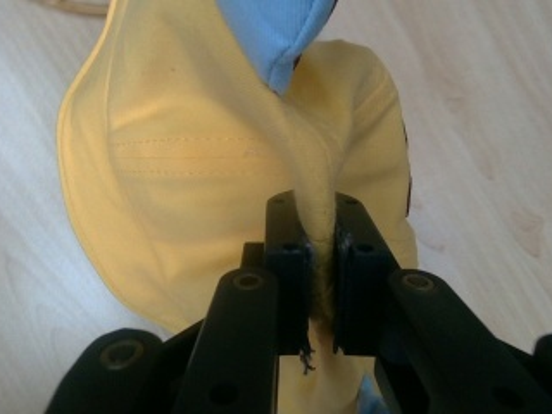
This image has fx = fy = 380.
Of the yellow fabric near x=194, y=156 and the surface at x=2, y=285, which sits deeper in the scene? Probably the surface at x=2, y=285.
